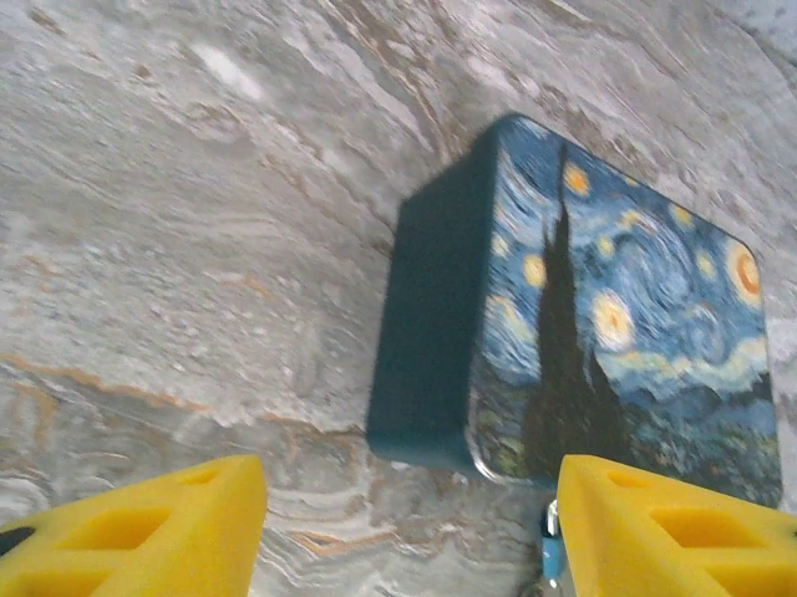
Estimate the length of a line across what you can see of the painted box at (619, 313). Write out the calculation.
Physical size ≈ 18.1 cm
Edge pixels: (389, 280), (764, 335)
Apparent size = √((764 − 389)² + (335 − 280)²) = 379 px
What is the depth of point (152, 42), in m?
0.192
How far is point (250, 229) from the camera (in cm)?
19.6
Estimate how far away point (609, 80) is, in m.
0.357
